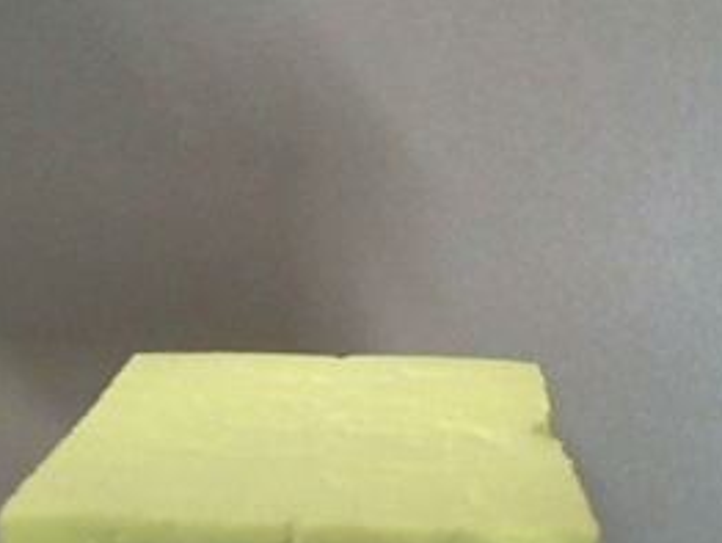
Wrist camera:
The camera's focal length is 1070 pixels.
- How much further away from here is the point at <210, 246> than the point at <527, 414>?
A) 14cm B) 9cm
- B) 9cm
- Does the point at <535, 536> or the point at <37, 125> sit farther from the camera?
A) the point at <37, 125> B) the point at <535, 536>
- A) the point at <37, 125>
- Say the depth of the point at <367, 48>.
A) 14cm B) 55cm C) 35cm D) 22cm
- D) 22cm
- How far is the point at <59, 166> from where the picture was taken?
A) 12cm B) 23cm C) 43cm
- B) 23cm
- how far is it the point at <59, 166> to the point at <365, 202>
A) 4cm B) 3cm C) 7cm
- C) 7cm
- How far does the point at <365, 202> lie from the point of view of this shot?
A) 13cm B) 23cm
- B) 23cm
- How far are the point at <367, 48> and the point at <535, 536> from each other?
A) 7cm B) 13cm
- B) 13cm
